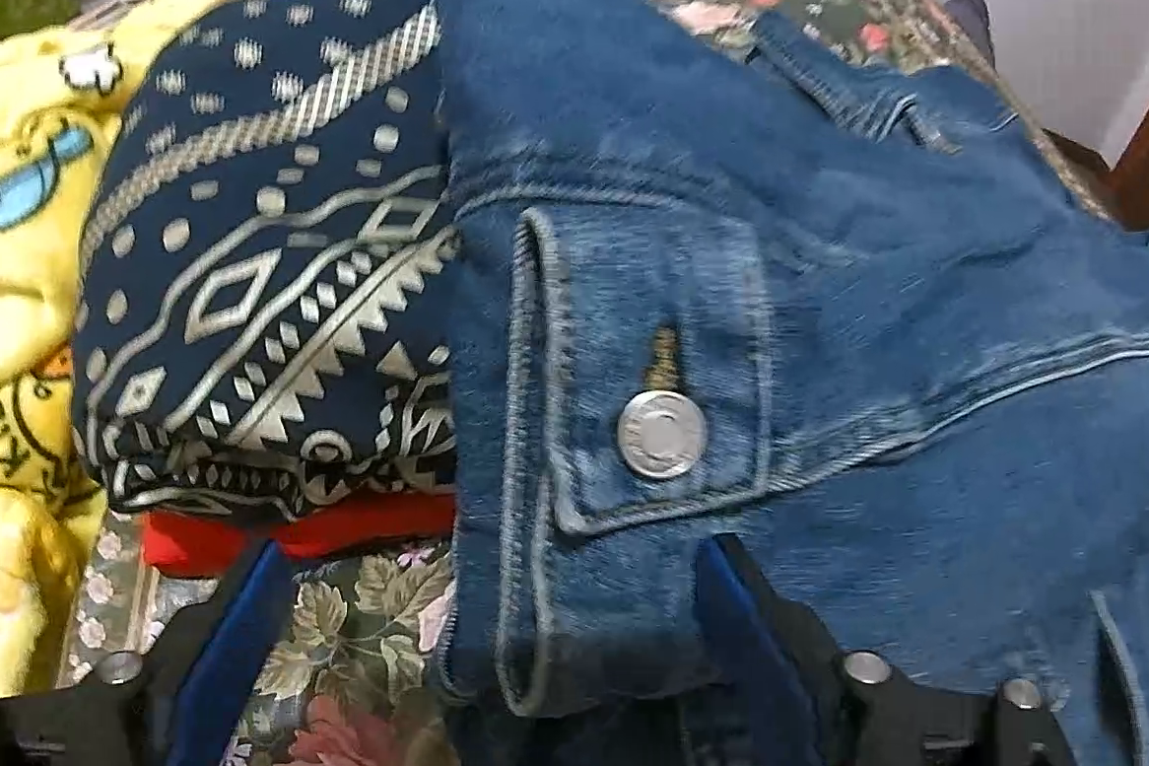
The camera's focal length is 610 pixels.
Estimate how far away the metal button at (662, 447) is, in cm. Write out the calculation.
Real span ≈ 1.7 cm
Endpoints: (662, 389), (662, 480)
Span in the image = 480 - 389 = 91 px
Depth = focal length × real span / span in the image = 610 × 1.7 / 91 = 11.4 cm
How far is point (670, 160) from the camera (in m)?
0.124
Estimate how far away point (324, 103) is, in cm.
18.2
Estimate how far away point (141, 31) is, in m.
0.290
